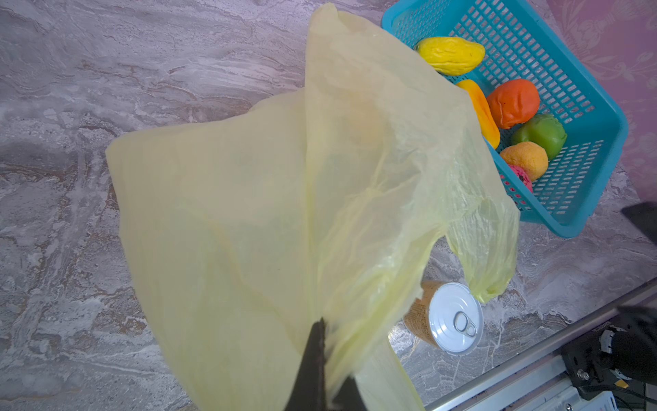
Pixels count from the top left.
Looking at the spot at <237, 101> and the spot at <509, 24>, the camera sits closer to the spot at <237, 101>.
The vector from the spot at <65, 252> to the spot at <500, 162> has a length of 0.499 metres.
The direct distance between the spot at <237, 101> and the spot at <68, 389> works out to 0.347 metres.
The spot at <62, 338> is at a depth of 0.233 metres.
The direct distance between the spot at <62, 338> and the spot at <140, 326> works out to 0.068 metres.
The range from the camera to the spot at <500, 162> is 0.275 metres.
